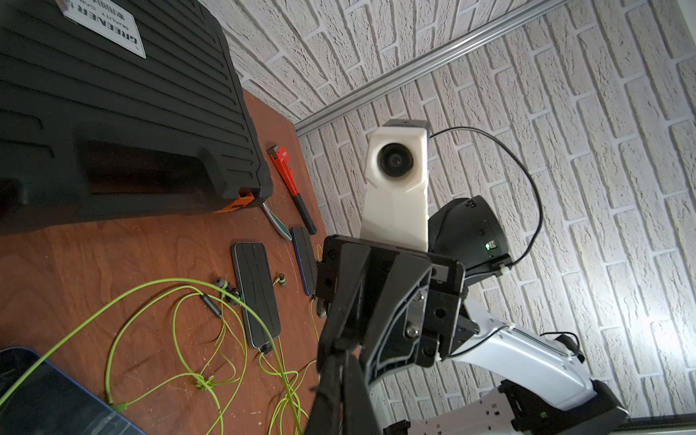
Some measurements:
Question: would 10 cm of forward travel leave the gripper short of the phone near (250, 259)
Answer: Yes

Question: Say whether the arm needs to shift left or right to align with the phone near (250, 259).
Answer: Left

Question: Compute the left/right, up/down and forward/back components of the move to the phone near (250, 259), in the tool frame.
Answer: 14.6 cm to the left, 13.1 cm down, 25.8 cm forward

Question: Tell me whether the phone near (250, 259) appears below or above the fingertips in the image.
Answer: Above

